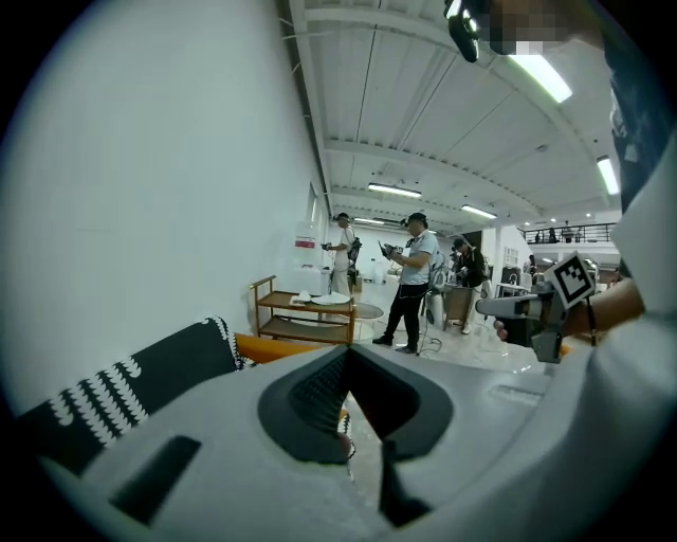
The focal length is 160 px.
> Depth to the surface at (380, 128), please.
Roughly 1.73 m
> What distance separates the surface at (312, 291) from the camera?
Roughly 1.52 m
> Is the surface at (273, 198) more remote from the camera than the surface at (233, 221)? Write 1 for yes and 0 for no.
1
